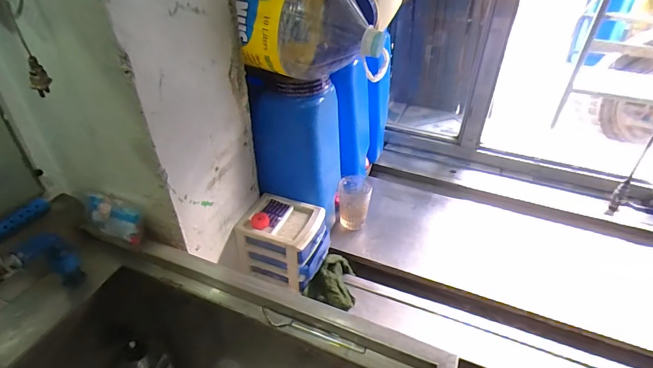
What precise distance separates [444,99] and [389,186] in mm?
630

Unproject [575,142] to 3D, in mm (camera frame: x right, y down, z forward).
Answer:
(939, -158, 1471)

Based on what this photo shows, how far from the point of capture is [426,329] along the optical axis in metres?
0.844

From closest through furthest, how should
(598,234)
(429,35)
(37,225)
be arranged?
(37,225) → (598,234) → (429,35)

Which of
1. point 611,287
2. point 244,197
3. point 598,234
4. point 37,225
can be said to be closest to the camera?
point 37,225

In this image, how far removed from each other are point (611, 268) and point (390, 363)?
787 mm

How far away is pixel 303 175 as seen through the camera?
879mm

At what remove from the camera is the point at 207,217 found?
0.735 metres

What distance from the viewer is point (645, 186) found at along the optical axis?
110.8cm

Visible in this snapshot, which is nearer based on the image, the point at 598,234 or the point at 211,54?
the point at 211,54

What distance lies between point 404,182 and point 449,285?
16.42 inches

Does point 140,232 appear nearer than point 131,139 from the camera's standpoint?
No

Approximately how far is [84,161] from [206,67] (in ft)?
0.839

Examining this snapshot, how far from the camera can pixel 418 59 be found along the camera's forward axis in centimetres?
155.0

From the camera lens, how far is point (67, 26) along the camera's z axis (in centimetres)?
50.1

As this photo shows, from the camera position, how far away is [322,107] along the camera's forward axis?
32.28 inches

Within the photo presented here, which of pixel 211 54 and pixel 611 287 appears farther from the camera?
pixel 611 287

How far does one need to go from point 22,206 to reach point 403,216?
0.838 m

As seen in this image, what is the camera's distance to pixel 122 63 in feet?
1.656

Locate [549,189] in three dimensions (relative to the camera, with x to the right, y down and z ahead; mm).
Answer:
(681, 16, 1190)

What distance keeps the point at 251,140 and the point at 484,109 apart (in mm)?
752

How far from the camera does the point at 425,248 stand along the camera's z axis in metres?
0.988

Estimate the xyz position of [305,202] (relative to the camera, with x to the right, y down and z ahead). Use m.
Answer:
(-0.049, 0.042, 0.890)
